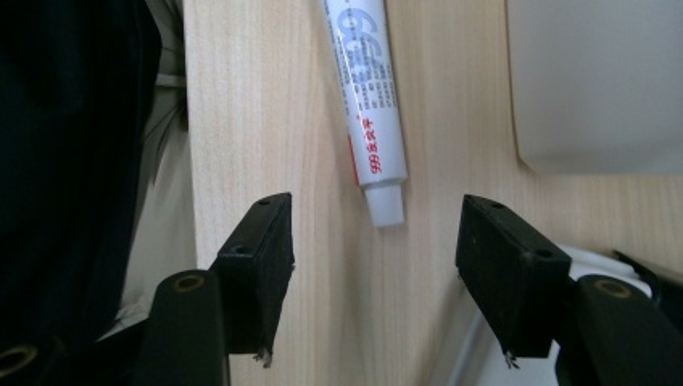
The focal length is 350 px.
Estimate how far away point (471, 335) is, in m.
0.144
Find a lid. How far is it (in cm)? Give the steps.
Location: (385, 198)
Edges: (382, 186), (389, 226)
Apparent size = sqrt((389 - 382)^2 + (226 - 186)^2) = 41 px
Actual size ≈ 1.7 cm
Depth = focal length * actual size / apparent size = 350 * 1.7 / 41 = 14.5 cm
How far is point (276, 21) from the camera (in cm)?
15.7
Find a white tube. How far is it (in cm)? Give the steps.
Location: (356, 20)
Edges: (347, 114), (397, 104)
Apparent size = sqrt((397 - 347)^2 + (114 - 104)^2) = 51 px
Actual size ≈ 2.1 cm
Depth = focal length * actual size / apparent size = 350 * 2.1 / 51 = 14.4 cm
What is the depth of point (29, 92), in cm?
17.5
